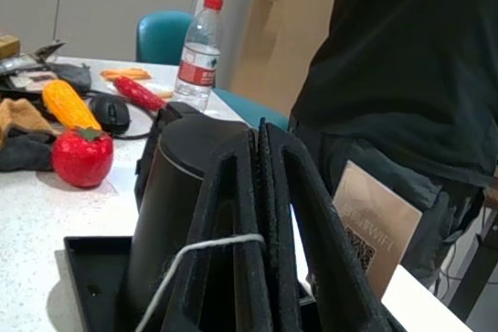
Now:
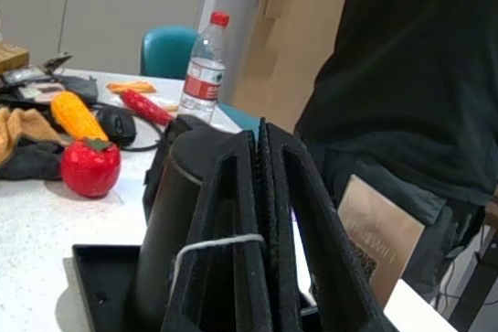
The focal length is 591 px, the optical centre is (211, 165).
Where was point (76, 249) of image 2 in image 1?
[68, 241]
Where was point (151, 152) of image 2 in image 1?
[143, 140]
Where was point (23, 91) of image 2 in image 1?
[14, 81]
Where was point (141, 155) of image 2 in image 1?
[134, 143]
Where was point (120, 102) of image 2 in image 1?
[113, 90]
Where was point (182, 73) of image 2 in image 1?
[177, 59]
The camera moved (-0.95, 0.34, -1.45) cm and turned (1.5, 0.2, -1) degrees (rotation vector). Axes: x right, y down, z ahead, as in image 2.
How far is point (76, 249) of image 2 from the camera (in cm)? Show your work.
Same point in image 1: (68, 241)
Lens distortion: small
Corrected for the turn = (68, 241) rotated by (-1.5, -0.2, 1) degrees = (64, 254)
Disparity in x = 64 - 76 = -12 px
Pixels from centre = 64 - 211 = -147 px
Depth = (focal length * move right - pixels from centre * move ahead) / disparity = (591 * (-0.95) - (-147) * (-1.45)) / (-12) = (-561.45 - 213.15) / (-12) = -774.6 / (-12) = 64.5 cm
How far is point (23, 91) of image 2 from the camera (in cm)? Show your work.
Same point in image 1: (14, 81)
Lens distortion: small
Corrected for the turn = (14, 81) rotated by (-1.5, -0.2, 1) degrees = (14, 93)
Disparity in x = 14 - 23 = -9 px, too small to triangulate
Estimated depth: about 97.4 cm
